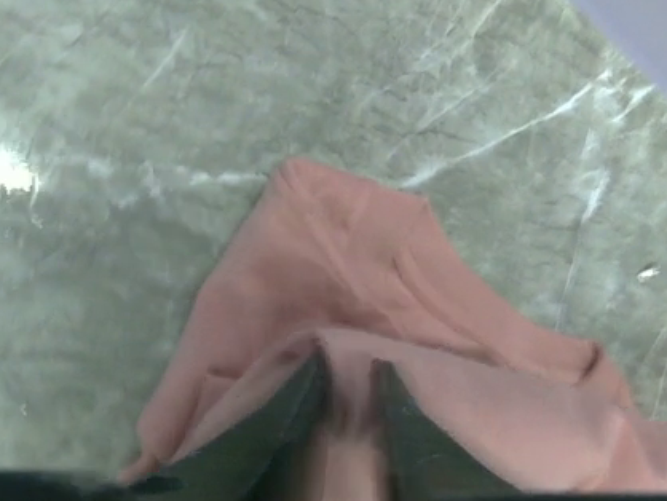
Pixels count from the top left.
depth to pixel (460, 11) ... 11 inches
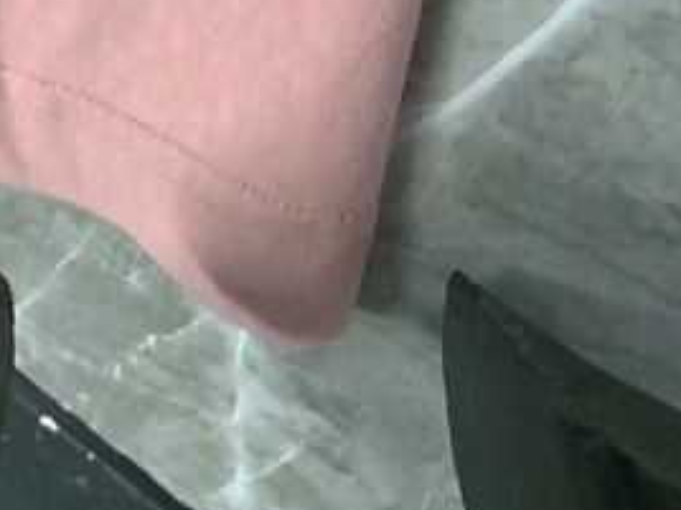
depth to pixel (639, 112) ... 5 inches
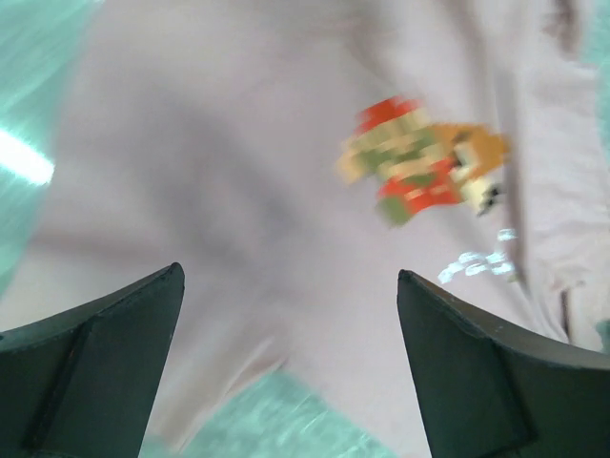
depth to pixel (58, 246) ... 8 inches
